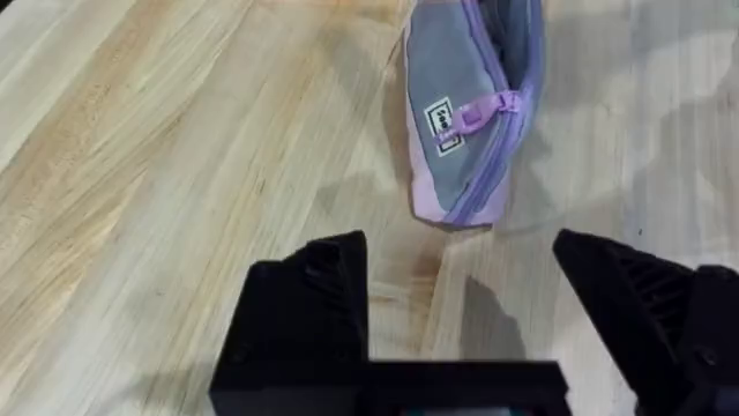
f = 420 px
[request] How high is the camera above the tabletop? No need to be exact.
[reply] 12 inches
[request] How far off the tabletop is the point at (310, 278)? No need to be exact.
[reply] 7 inches
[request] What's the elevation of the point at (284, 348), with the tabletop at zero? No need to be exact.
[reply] 8 inches
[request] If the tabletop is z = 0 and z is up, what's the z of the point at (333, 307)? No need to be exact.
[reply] 8 inches
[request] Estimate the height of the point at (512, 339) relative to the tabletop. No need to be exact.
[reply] 0 inches
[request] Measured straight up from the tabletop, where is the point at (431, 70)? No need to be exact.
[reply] 2 inches
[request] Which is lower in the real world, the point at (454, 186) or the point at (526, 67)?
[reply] The point at (454, 186)
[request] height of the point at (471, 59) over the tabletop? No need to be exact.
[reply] 3 inches
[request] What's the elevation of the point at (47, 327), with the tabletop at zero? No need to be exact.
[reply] 0 inches
